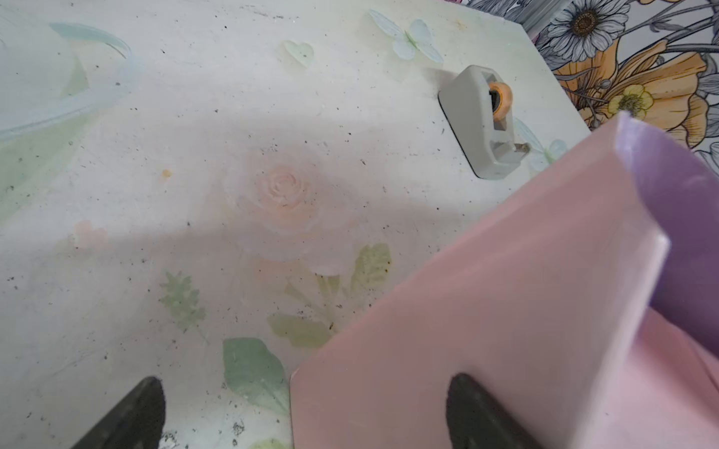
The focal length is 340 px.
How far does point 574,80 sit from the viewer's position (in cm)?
70.0

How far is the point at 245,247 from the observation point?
0.228 metres

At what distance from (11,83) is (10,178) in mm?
69

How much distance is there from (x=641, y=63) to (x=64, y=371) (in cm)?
83.0

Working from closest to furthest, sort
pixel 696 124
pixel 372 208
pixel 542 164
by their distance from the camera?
pixel 372 208 < pixel 542 164 < pixel 696 124

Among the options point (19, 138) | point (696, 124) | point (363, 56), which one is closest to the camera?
point (19, 138)

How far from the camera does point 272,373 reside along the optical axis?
0.206 meters

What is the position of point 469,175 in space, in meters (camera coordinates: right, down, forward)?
(0.118, -0.052, 0.396)

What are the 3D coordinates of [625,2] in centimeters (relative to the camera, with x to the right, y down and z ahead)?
(44.2, -35.4, 62.9)

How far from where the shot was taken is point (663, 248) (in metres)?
0.075

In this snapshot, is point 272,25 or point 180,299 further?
point 272,25

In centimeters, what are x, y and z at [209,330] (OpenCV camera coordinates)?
(-9.2, 6.0, 19.6)

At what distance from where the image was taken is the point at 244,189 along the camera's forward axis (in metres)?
0.244

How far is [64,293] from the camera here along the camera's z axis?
163 millimetres

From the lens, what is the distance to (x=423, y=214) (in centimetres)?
33.1

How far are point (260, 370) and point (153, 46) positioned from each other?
25.3cm

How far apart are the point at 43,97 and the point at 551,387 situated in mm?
297

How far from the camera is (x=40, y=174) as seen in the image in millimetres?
176

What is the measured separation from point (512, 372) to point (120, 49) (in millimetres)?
313

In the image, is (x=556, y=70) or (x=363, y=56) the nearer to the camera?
(x=363, y=56)

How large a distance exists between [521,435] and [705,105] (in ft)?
2.316

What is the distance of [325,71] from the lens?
348 millimetres

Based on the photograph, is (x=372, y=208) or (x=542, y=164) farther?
(x=542, y=164)
